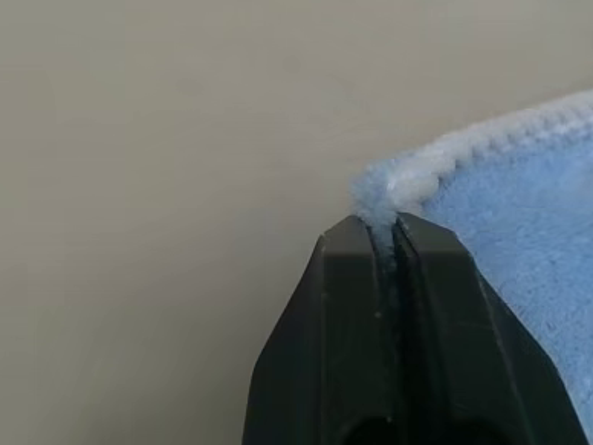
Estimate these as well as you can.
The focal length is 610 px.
Query: From the camera's point of view, is the point at [335, 334] more than 20 centimetres away?
Result: no
Query: Estimate the camera's range to the point at [421, 248]. Round it. Say it as you would aloud.
Result: eight centimetres
Query: Is the point at [350, 239] or the point at [561, 416] the nearer one?
Result: the point at [561, 416]
Query: Range to the point at [343, 364]? Round it. Say it as you would aloud.
Result: six centimetres
Query: Which is the far one, the point at [436, 213] or the point at [369, 276]?
Result: the point at [436, 213]
Query: Give me the direct distance from the point at [350, 239] to the point at [421, 248]. Round it. Say it as you would aloud.
Result: one centimetre
